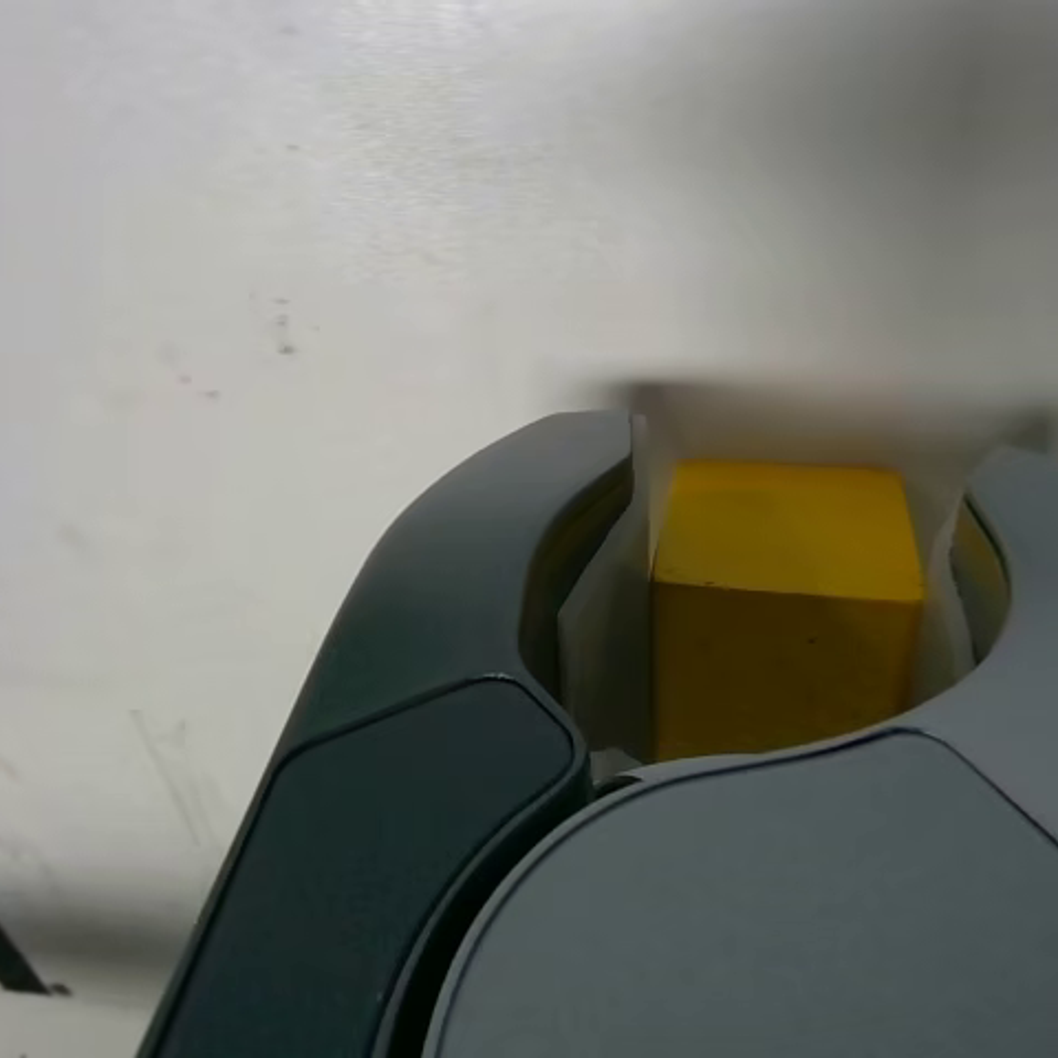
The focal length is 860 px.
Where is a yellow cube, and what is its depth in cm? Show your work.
Position in the image: (787, 571)
Edge pixels: (653, 610), (920, 610)
Apparent span = 920 - 653 = 267 px
Real span: about 3.6 cm
Depth = focal length * real span / apparent span = 860 * 3.6 / 267 = 11.6 cm
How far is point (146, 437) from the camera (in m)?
0.167
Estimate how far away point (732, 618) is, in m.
0.119
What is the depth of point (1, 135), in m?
0.139
